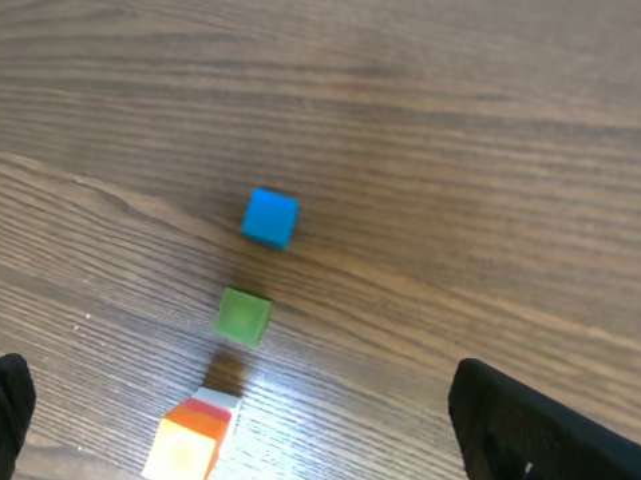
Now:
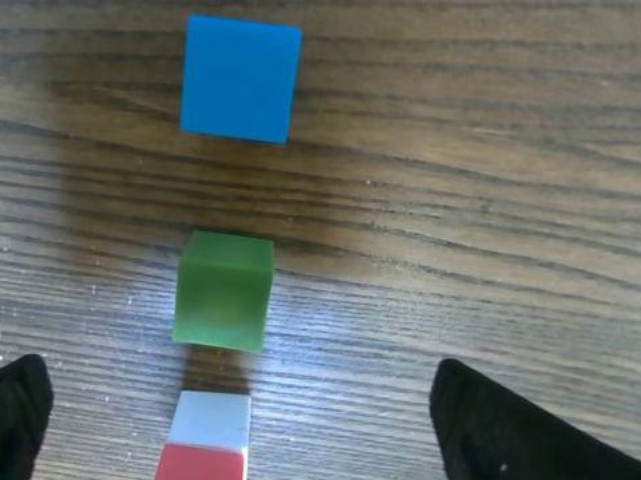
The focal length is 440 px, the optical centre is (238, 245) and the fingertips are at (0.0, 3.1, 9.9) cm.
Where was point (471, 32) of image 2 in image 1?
[380, 220]
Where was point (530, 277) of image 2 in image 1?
[409, 350]
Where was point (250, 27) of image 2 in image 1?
[278, 197]
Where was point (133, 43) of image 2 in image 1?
[226, 196]
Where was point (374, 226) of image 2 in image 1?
[326, 304]
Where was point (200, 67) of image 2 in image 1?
[254, 210]
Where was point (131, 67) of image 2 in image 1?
[222, 206]
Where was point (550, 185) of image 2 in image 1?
[418, 299]
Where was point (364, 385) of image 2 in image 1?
[311, 404]
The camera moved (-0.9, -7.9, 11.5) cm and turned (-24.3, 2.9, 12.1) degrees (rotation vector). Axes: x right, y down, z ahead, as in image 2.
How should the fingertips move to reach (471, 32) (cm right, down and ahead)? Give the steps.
Same point in image 1: (380, 220)
Lens distortion: small
Corrected for the turn = (380, 220) rotated by (24.3, -2.9, -12.1) degrees = (343, -14)
Parallax in x = 343 − 471 = -128 px
Pixels from centre = 343 − 238 = 105 px
Depth = (focal length × move right − pixels from centre × move ahead) ÷ parallax = (440 × (-0.9) − 105 × 11.5) ÷ (-128) = (-396 − 1207.5) ÷ (-128) = -1603.5 ÷ (-128) = 12.5 cm
Right of the camera = (x − centre x) × depth ÷ focal length = (471 − 238) × 12.5 ÷ 440 = 6.6 cm
Down from the camera = (y − centre y) × depth ÷ focal length = (32 − 245) × 12.5 ÷ 440 = -6.1 cm
Offset = (right, down, depth) − fingertips = (6.6, -6.1, 12.5) − (0.0, 3.1, 9.9) = (6.6, -9.2, 2.6) cm
Between the fingers? no
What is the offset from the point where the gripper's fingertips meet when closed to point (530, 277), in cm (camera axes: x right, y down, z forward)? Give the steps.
Same point in image 1: (409, 350)
Lens distortion: small
Corrected for the turn = (409, 350) rotated by (24.3, -2.9, -12.1) degrees = (383, 126)
Parallax in y = 126 − 277 = -151 px
Pixels from centre = 126 − 245 = -119 px
Depth = (focal length × move down − pixels from centre × move ahead) ÷ parallax = (440 × (-7.9) − (-119) × 11.5) ÷ (-151) = (-3476 − (-1368.5)) ÷ (-151) = -2107.5 ÷ (-151) = 14.0 cm
Right of the camera = (x − centre x) × depth ÷ focal length = (530 − 238) × 14.0 ÷ 440 = 9.3 cm
Down from the camera = (y − centre y) × depth ÷ focal length = (277 − 245) × 14.0 ÷ 440 = 1.0 cm
Offset = (right, down, depth) − fingertips = (9.3, 1.0, 14.0) − (0.0, 3.1, 9.9) = (9.3, -2.1, 4.1) cm
Between the fingers? no
